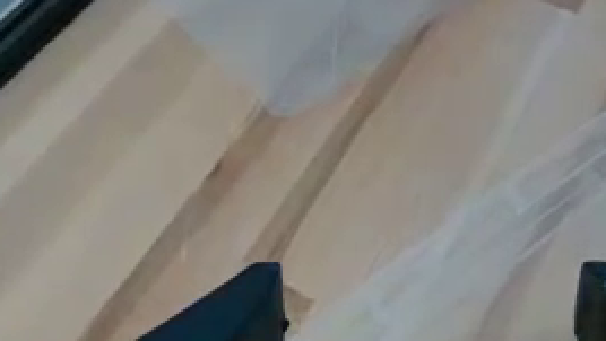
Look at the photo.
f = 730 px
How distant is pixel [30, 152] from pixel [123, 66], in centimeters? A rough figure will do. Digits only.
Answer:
7
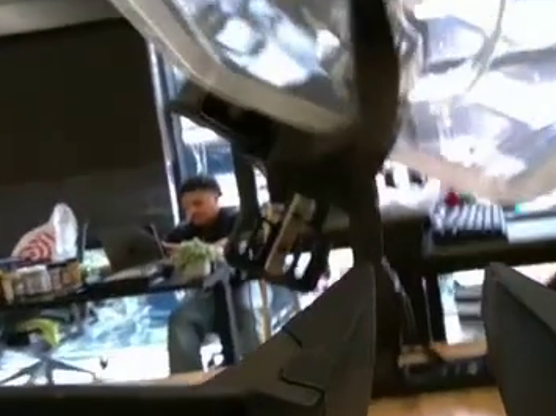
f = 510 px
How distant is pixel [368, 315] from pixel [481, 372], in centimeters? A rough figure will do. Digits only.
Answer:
65
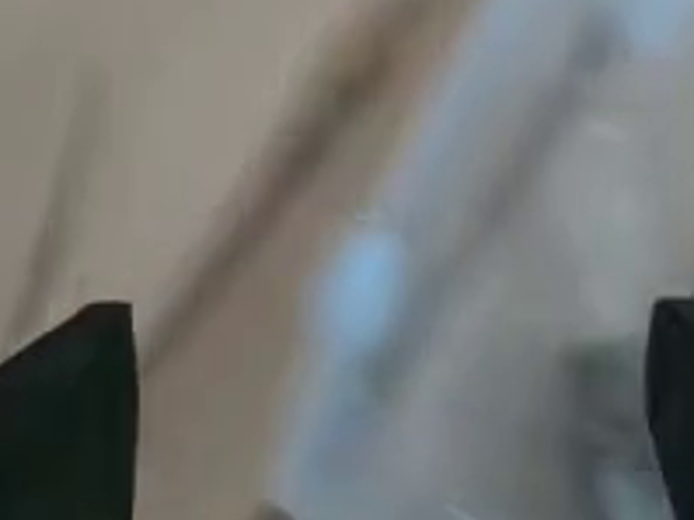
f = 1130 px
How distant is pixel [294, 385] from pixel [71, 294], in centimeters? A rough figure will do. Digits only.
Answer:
4
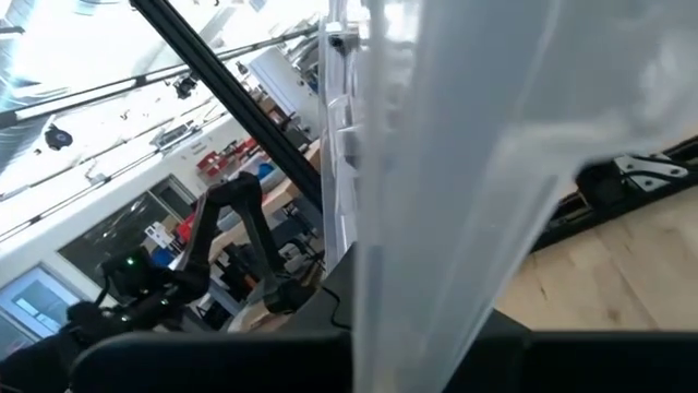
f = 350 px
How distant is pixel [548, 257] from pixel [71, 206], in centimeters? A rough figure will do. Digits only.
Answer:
428
